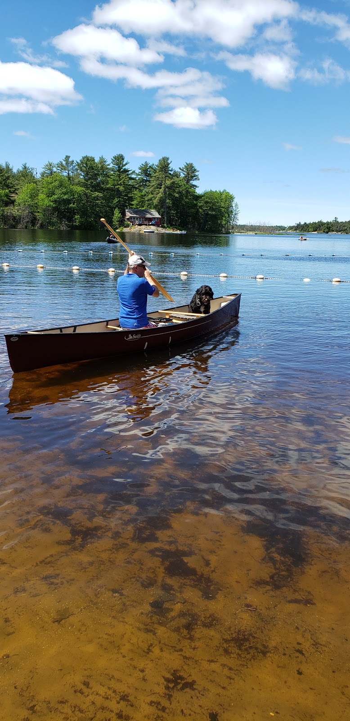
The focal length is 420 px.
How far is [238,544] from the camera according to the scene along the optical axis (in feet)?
13.2

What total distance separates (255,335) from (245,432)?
8.06 metres

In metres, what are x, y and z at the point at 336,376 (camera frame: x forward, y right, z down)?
(9.73, 3.77, 0.36)

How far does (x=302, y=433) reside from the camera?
21.6 feet

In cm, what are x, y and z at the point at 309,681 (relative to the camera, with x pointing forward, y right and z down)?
(279, 90, 214)

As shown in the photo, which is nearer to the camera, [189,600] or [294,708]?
[294,708]

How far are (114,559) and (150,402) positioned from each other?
4164 millimetres

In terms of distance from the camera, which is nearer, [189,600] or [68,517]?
[189,600]

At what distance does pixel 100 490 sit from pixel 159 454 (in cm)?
113

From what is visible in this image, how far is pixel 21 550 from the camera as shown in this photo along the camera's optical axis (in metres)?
3.85

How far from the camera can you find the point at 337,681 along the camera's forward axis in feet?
9.13

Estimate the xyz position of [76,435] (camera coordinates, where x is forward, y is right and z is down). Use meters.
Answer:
(6.32, -1.49, 1.13)

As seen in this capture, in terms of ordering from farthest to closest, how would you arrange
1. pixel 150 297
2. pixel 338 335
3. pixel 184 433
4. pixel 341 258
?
pixel 341 258
pixel 150 297
pixel 338 335
pixel 184 433

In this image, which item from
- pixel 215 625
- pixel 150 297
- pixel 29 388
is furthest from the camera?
pixel 150 297

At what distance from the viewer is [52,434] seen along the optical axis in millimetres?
6305

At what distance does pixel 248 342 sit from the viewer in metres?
13.3

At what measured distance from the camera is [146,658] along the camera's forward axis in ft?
9.45

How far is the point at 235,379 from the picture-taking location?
9438 millimetres

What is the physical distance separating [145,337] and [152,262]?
29.4 m

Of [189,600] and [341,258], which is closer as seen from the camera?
[189,600]

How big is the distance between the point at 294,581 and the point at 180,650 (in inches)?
47.6

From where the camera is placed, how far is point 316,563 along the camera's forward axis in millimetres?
3832

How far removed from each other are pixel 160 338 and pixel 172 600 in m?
8.06
